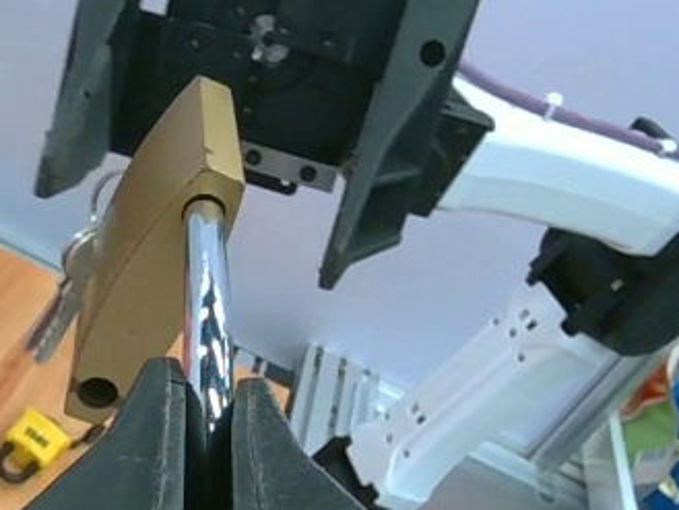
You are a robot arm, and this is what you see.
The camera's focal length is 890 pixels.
<question>In this image, is the padlock at [159, 250] over 3 inches away from the camera? Yes or no?</question>
<answer>yes</answer>
<question>Depth estimate for pixel [254, 405], please.</question>
<answer>around 4.6 inches</answer>
<question>At what distance from the camera does pixel [498, 209] appear?</question>
<answer>around 19.0 inches</answer>
<question>What's the range from the camera to pixel [374, 440]?</question>
<answer>around 26.8 inches</answer>
<question>Distance of pixel [543, 500] from the lens?</question>
<answer>around 39.9 inches</answer>
<question>I'd like the distance from the camera to pixel [422, 345].</question>
<answer>around 39.9 inches</answer>
<question>Roughly how far is the padlock at [159, 250] from pixel [543, 500] in the actual scene?</question>
<answer>around 36.2 inches</answer>
<question>How far off is pixel [269, 248] from whoever took this picture?</question>
<answer>around 38.3 inches</answer>
